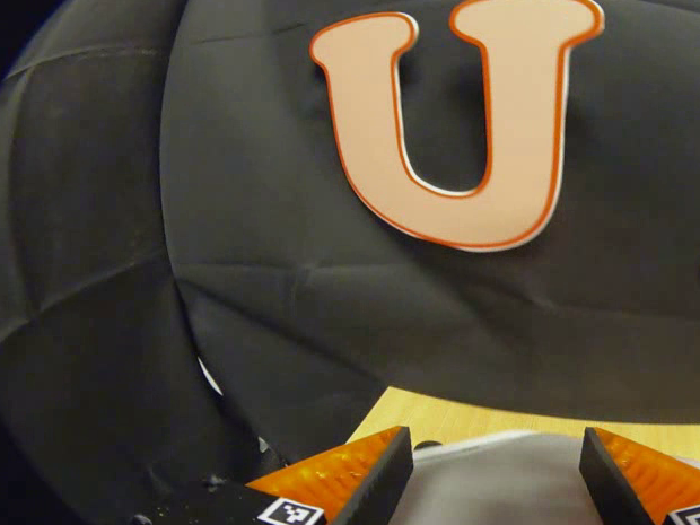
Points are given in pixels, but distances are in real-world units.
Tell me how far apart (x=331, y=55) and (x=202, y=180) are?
29.7 centimetres

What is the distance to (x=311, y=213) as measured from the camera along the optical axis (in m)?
0.53

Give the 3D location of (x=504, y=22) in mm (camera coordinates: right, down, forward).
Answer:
(116, -262, 250)

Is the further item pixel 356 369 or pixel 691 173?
pixel 356 369

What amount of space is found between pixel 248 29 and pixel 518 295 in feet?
2.02

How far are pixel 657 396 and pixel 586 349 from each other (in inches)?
7.10

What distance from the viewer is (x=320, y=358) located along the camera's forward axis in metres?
0.66

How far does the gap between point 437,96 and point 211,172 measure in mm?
377

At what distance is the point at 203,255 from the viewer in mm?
610

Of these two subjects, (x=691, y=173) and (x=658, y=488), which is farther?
(x=691, y=173)

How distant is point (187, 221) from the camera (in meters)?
0.59

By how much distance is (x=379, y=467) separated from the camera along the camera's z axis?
11.3cm

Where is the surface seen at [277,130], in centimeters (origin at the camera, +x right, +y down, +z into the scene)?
(-12.3, -21.3, 50.3)

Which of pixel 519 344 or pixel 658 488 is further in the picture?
pixel 519 344

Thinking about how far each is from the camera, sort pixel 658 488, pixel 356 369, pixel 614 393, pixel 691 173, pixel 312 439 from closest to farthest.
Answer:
pixel 658 488
pixel 691 173
pixel 614 393
pixel 356 369
pixel 312 439

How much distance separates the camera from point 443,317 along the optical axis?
500mm

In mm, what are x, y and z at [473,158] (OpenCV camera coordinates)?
(130, -132, 368)

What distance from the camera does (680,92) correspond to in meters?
0.20

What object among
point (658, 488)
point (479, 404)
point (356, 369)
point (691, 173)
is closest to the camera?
point (658, 488)

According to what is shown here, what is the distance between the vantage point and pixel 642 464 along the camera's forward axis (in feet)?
0.25

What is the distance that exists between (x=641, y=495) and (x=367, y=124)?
46.2 cm

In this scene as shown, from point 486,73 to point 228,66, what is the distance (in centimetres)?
41.4

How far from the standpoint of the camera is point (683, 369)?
1.063ft
